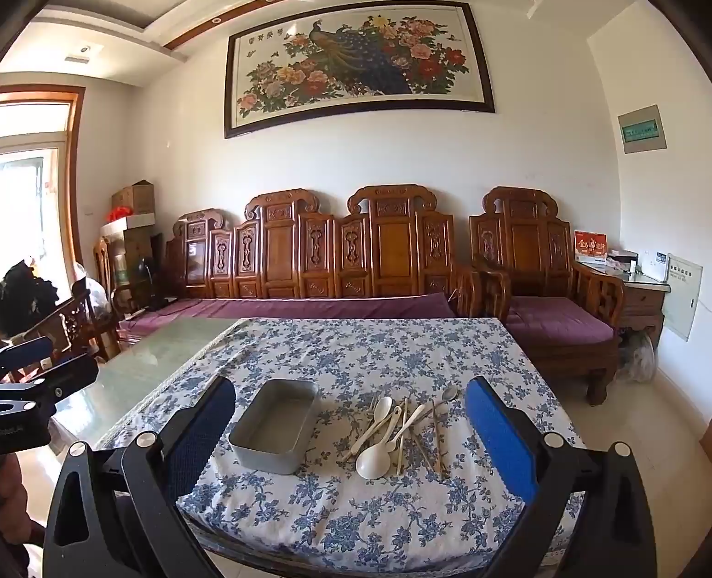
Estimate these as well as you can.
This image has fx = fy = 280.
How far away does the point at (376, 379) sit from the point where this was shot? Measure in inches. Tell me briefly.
From the lens, the point at (376, 379) is about 25.4 in away.
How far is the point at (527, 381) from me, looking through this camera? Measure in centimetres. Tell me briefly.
Along the camera's viewing axis, the point at (527, 381) is 56.2 cm out.
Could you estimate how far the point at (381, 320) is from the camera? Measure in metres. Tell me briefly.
From the lens, the point at (381, 320) is about 0.998 m away.
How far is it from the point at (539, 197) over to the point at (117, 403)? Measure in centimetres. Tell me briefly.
A string stretched from the point at (539, 197) to the point at (117, 403) would measure 216.9 cm.
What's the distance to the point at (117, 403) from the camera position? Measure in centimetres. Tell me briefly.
The point at (117, 403) sits 50.1 cm from the camera.
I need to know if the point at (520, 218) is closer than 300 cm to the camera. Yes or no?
yes
